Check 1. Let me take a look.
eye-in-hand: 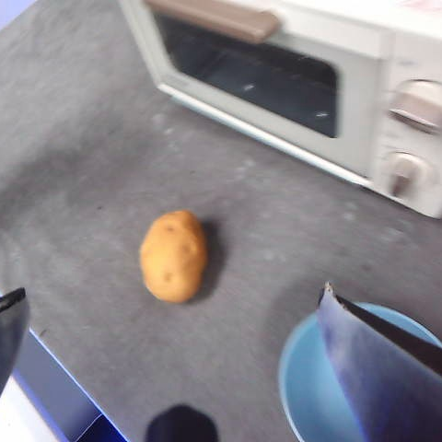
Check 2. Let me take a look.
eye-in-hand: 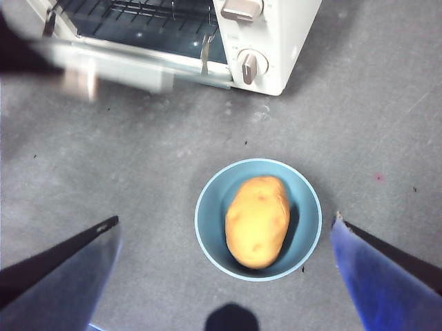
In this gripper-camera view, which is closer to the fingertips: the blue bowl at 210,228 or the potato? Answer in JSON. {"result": "potato"}
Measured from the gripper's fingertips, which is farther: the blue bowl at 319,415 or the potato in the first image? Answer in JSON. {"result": "potato"}
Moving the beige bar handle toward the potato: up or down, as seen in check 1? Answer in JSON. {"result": "down"}
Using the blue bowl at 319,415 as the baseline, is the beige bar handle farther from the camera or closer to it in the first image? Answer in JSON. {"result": "farther"}
